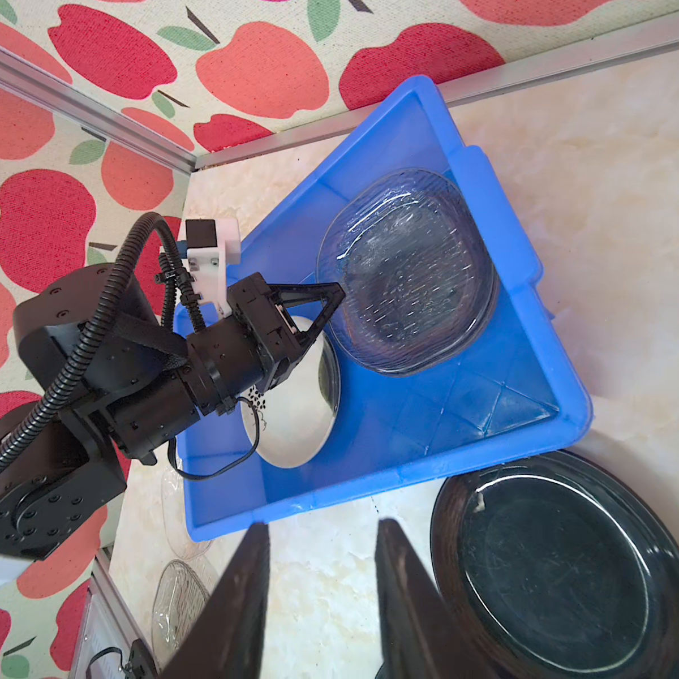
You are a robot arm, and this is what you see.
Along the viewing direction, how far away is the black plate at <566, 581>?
about 9.7 inches

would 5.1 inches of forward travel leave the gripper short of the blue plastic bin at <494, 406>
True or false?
true

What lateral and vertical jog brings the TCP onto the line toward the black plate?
6.3 inches right, 6.4 inches down

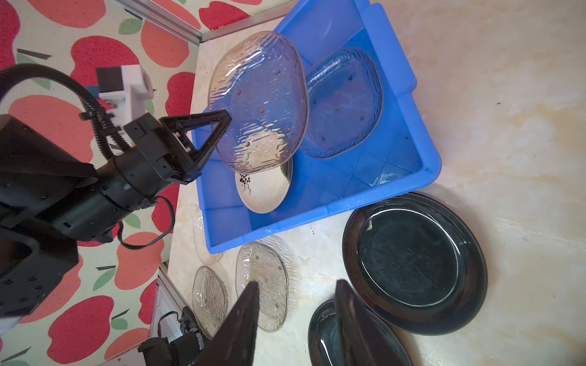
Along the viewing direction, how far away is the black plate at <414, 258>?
about 9.8 inches

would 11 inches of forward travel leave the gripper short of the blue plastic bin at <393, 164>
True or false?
false

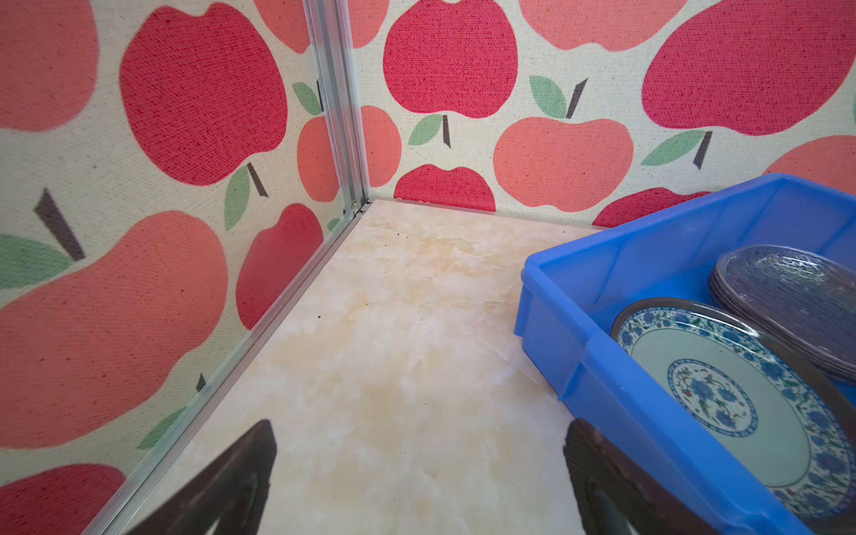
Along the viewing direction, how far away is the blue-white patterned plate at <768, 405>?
about 8.7 inches

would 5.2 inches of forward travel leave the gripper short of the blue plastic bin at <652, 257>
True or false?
true

